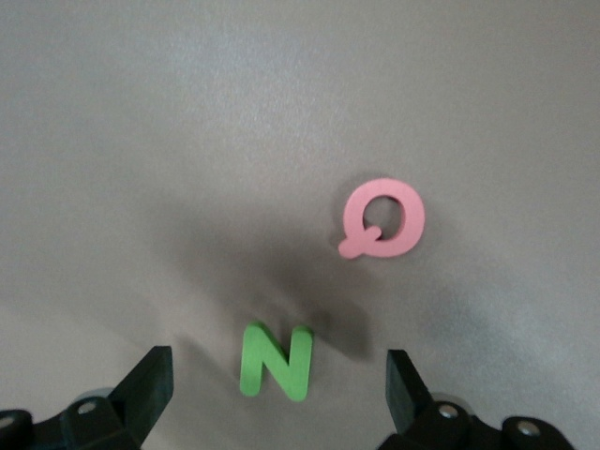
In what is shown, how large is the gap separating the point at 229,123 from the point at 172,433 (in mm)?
143

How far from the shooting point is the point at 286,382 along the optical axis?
0.510ft

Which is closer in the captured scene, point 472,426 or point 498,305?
point 472,426

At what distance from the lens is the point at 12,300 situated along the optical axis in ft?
0.535

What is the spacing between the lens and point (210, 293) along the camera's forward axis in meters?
0.160

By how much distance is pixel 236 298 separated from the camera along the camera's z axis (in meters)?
0.160

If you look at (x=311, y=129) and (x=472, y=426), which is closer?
(x=472, y=426)

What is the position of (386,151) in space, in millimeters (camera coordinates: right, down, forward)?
(35, -32, 152)

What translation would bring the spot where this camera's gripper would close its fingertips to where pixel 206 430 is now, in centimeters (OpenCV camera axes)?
(-3.4, 3.1, 0.3)

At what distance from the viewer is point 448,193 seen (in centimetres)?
15.3

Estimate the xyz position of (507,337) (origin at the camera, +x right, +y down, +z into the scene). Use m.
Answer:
(0.090, 0.048, 0.158)

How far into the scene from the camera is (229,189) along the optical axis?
155 mm

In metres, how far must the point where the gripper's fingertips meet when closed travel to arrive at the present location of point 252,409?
0.024

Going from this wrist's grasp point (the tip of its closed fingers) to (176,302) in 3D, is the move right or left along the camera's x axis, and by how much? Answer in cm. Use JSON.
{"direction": "left", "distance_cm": 4.6}

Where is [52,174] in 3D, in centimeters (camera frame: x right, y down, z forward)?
(-10.9, -2.4, 15.7)

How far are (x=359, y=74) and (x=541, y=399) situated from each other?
163 mm

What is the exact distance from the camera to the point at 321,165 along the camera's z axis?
6.03 inches

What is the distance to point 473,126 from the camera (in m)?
0.150

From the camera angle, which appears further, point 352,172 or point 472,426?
point 352,172

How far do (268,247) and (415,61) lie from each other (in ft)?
0.323

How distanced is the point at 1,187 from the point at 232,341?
0.122 metres

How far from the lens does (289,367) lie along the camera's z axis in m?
0.155

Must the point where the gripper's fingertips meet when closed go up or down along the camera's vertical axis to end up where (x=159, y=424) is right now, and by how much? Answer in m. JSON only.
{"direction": "down", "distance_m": 0.028}

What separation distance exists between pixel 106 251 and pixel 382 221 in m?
0.122

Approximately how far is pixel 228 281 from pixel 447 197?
101mm
